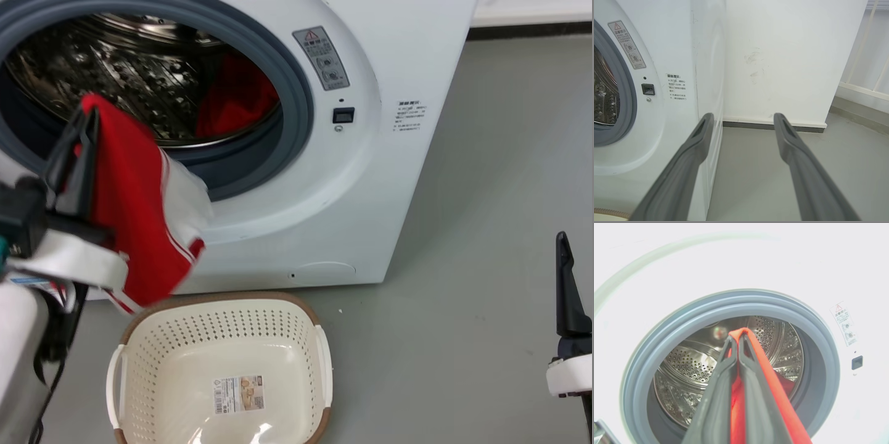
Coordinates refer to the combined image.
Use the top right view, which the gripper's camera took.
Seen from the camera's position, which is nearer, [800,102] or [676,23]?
[676,23]

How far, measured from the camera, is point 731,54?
0.845 m

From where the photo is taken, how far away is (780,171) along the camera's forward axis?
0.739m

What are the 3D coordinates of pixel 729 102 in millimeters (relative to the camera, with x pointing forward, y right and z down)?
(969, -76, -55)

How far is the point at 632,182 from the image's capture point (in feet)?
1.329

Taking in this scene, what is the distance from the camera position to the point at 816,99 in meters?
0.940

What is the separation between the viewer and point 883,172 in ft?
2.456

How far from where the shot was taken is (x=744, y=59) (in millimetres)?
855

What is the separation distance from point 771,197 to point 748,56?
706mm

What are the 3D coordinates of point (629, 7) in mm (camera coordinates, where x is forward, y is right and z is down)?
(217, -169, -155)

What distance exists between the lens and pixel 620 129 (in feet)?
1.122

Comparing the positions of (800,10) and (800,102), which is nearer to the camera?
(800,10)

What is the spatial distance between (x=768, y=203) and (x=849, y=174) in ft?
1.513

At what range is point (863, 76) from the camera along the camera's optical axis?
4.244 ft

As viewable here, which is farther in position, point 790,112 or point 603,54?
point 790,112

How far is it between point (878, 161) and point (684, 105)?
107.0 centimetres

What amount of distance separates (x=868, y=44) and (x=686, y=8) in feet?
4.976
